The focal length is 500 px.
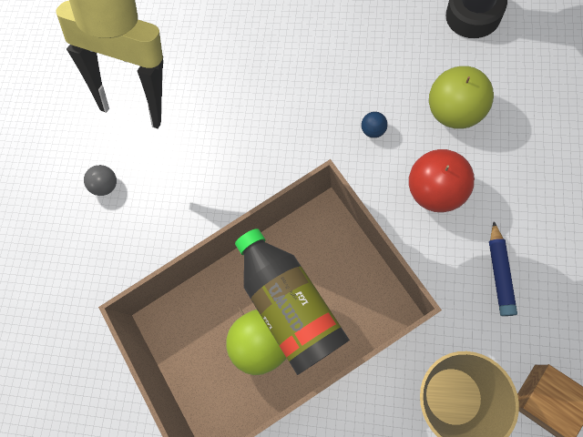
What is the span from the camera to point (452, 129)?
0.64 metres

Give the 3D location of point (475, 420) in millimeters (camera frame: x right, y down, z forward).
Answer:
(193, 211, 526)

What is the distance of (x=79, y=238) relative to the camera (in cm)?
64.9

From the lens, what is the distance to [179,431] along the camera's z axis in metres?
0.53

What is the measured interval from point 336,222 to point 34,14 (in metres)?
0.57

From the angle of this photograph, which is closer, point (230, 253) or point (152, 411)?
point (152, 411)

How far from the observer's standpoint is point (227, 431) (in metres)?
0.56

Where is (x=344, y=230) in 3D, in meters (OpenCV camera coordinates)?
(0.065, 0.015, 0.609)

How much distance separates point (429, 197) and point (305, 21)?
1.057ft

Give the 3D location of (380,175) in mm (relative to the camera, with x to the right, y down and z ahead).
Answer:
(111, -54, 628)

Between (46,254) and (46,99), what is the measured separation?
0.752 ft

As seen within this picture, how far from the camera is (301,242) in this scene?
2.005 feet

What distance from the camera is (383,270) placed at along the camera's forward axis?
0.59 meters

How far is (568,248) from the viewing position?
1.893ft

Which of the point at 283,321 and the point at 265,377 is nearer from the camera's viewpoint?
the point at 283,321

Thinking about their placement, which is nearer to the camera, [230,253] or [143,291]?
[143,291]

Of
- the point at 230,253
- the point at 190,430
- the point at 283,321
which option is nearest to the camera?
the point at 283,321

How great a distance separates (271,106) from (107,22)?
0.29m

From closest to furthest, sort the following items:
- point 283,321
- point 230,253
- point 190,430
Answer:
point 283,321, point 190,430, point 230,253

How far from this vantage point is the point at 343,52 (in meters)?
0.69

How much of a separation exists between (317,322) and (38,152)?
1.545ft

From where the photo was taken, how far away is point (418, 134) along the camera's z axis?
2.094ft

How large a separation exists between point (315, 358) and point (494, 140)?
35.9 centimetres
